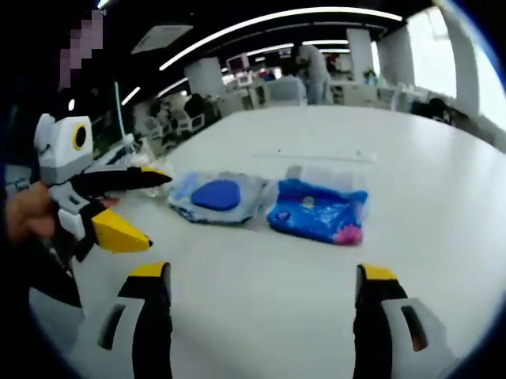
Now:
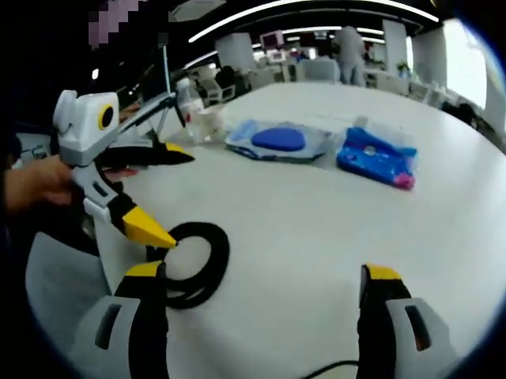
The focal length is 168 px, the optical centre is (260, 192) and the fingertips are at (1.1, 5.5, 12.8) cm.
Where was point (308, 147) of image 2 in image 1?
[242, 204]
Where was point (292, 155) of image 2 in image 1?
[223, 219]
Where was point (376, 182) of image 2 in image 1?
[315, 243]
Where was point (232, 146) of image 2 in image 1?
[173, 206]
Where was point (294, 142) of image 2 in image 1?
[229, 199]
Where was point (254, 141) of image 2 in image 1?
[193, 200]
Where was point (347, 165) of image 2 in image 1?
[279, 226]
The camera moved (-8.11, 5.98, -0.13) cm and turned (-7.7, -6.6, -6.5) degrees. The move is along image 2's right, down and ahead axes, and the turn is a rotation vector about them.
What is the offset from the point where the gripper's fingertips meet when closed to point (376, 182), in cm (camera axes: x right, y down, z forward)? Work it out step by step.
Same point in image 1: (315, 243)
Lens distortion: too large to triangulate
Estimated depth ≈ 19.8 cm
Right of the camera ≈ 16.5 cm
Down from the camera ≈ -1.4 cm
From the fingertips = (right, down, depth) - fingertips = (16.5, -1.4, 19.8) - (1.1, 5.5, 12.8) = (15.4, -6.9, 7.0) cm
Between the fingers? no
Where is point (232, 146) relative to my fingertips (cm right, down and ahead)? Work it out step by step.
Same point in image 1: (173, 206)
Lens distortion: too large to triangulate
Estimated depth ≈ 32.7 cm
Right of the camera ≈ -5.8 cm
Down from the camera ≈ -9.3 cm
From the fingertips = (right, down, depth) - fingertips = (-5.8, -9.3, 32.7) - (1.1, 5.5, 12.8) = (-6.9, -14.8, 19.9) cm
Between the fingers? no
